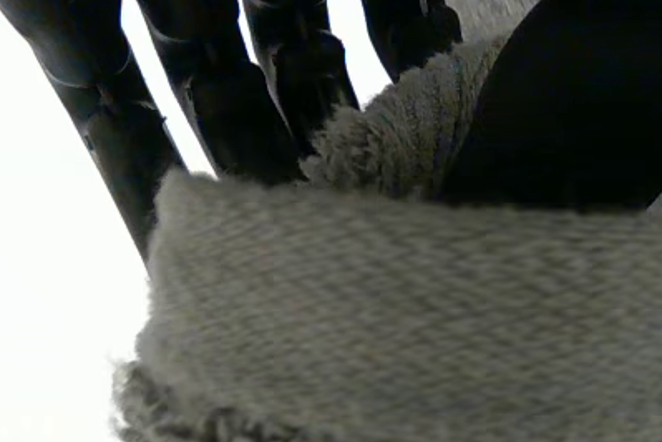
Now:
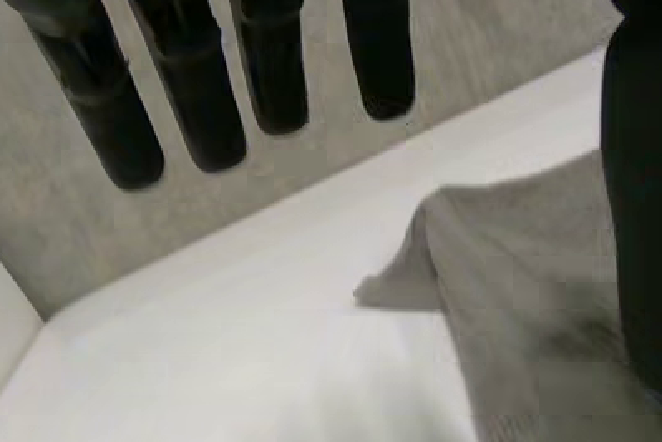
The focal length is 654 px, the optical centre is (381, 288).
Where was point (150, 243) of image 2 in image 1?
out of view
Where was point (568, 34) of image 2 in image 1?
out of view
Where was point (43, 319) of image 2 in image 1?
out of view
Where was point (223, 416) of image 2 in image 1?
out of view
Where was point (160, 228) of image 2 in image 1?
out of view
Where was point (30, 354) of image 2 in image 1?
out of view
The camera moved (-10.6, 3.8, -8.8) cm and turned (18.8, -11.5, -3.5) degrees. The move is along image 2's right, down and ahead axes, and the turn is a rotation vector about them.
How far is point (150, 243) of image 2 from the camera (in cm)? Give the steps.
Match in image 1: out of view, so can't triangulate
Depth by eye ≈ 73.7 cm
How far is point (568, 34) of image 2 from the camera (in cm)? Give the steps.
Match in image 1: out of view, so can't triangulate
Depth by eye ≈ 76.8 cm
